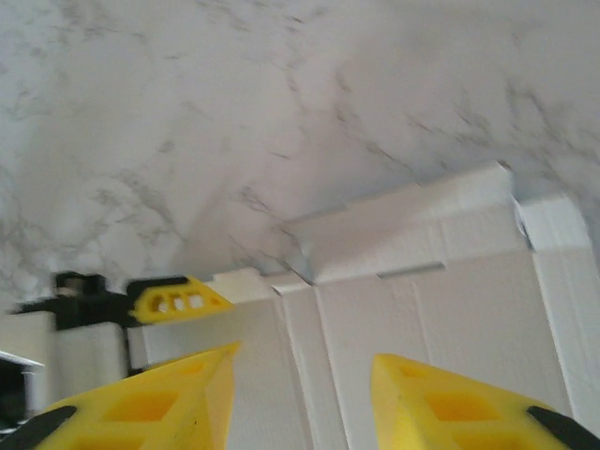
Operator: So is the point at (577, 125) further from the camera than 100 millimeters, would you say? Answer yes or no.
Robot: yes
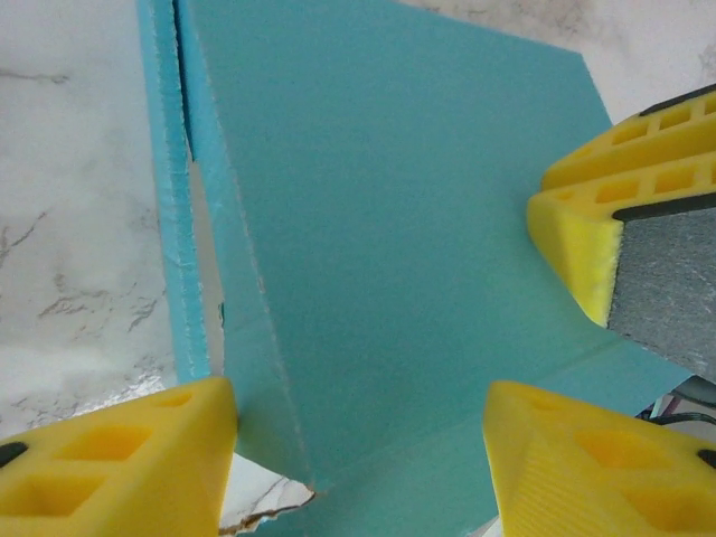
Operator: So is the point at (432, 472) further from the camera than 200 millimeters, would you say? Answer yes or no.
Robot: no
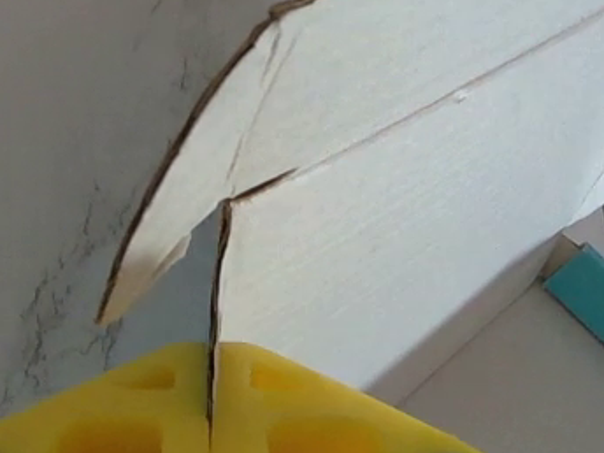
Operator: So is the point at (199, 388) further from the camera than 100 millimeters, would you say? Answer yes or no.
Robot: no
